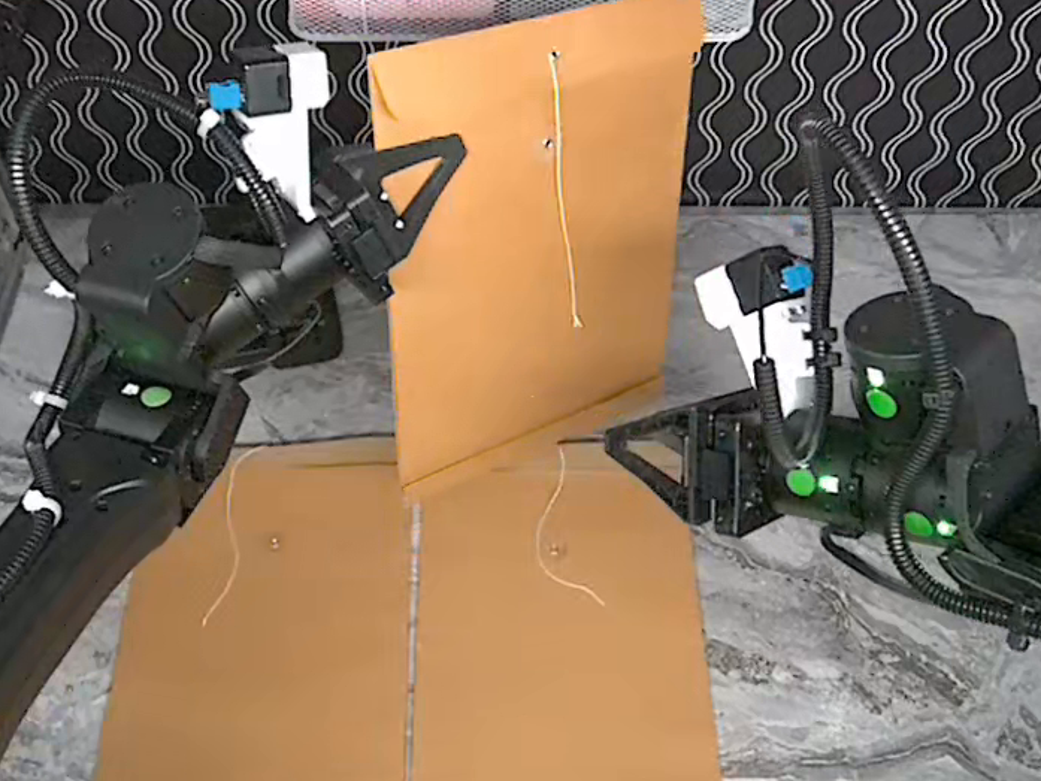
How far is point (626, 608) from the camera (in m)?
0.935
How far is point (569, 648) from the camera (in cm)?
92.0
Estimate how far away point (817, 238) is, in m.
0.553
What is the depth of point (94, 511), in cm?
52.8
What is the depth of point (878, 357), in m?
0.491
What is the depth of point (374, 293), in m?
0.621
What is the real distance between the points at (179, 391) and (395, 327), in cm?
15.7
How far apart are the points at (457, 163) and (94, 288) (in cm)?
23.0
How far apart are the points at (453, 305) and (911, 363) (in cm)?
29.4
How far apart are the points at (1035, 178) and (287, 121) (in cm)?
96.6
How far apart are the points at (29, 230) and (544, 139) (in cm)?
31.9
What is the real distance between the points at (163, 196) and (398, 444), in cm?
27.1
